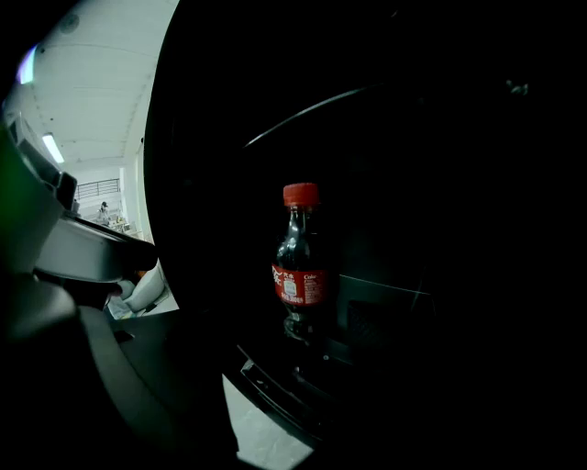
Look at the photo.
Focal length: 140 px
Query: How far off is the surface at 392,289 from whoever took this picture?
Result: 0.224 m or so.
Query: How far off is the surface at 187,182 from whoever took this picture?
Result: 0.159 m or so.
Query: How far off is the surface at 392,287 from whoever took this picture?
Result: 0.224 m or so.
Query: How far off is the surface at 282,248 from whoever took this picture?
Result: 0.122 m or so.
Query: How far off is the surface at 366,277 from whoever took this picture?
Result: 0.259 m or so.
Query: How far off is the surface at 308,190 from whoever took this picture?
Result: 0.101 m or so.
